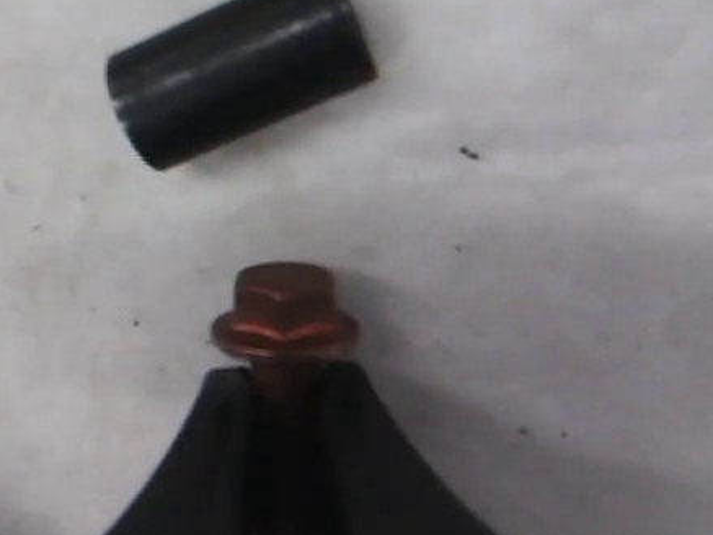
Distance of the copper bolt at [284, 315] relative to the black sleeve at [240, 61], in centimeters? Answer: ~3.5 cm
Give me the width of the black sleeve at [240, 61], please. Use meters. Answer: ~0.017 m
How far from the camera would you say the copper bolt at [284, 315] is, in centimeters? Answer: ~10.9 cm
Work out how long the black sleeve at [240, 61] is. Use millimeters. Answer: ~34 mm
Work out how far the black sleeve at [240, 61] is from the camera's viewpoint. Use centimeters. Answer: ~10.6 cm
